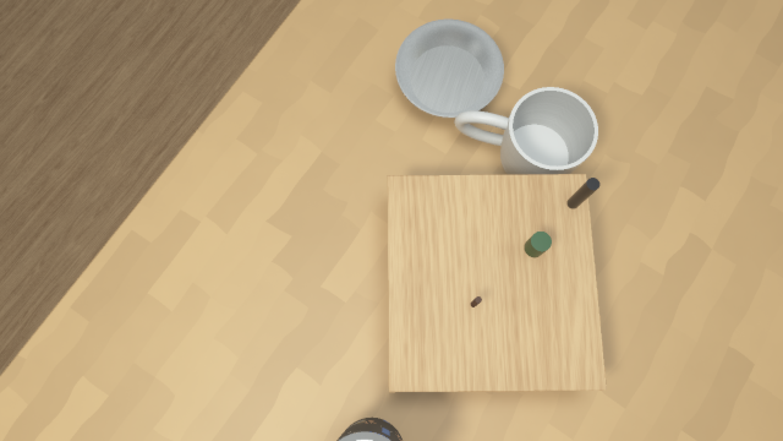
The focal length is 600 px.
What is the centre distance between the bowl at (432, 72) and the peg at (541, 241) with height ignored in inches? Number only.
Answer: 7
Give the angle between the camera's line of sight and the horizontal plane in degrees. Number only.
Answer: 75
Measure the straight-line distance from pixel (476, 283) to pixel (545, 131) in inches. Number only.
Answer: 7
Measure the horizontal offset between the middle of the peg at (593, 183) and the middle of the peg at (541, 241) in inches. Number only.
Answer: 2
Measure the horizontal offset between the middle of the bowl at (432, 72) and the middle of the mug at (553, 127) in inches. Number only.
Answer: 4
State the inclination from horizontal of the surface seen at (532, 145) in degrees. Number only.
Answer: 0
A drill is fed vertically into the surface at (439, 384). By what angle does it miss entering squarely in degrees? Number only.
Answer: 0
